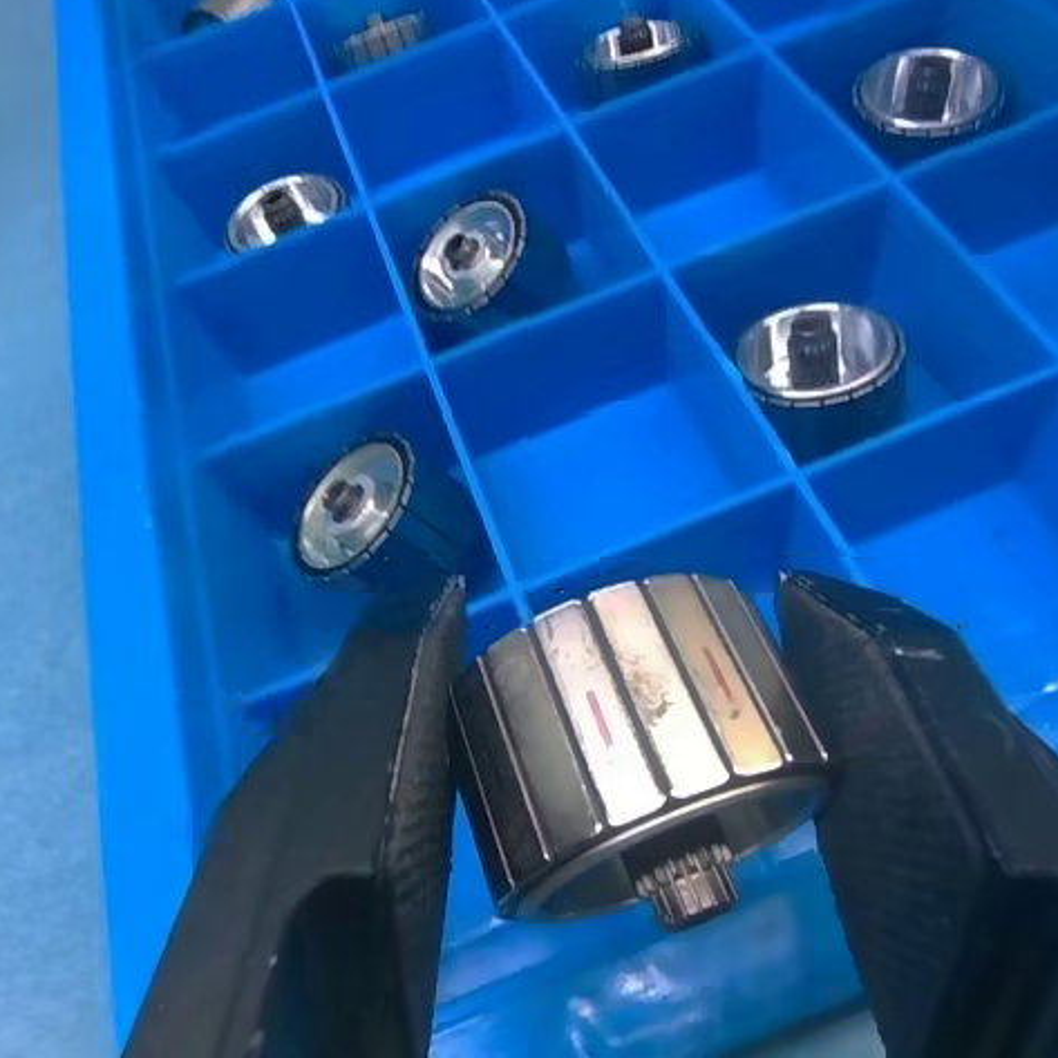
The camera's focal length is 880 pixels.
What is the distance between the camera and the ribbed silver metal roller at <634, 750>? (Unit: centimetres) A rough figure will do. Write numbers in words.
Eight centimetres.
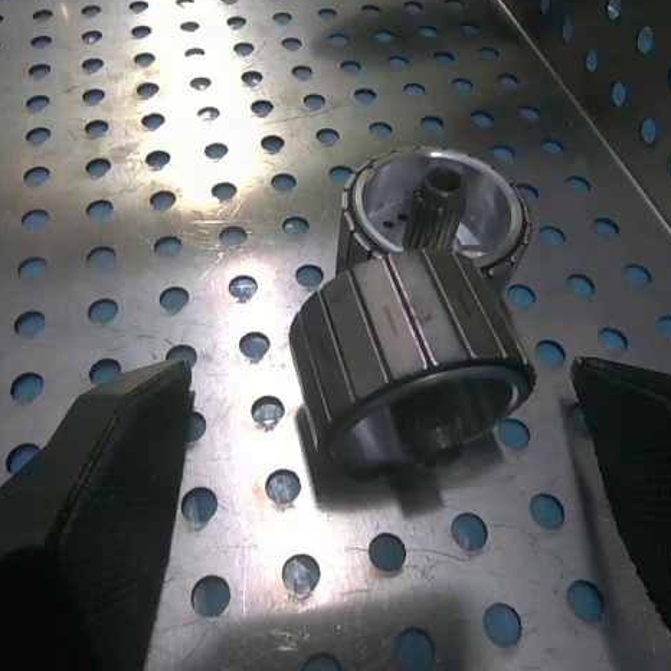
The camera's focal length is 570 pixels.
What is the distance between the camera and the ribbed silver metal roller at <412, 365>? (Unit: centimetres) A rough figure will do. Write numbers in words.
Nine centimetres.
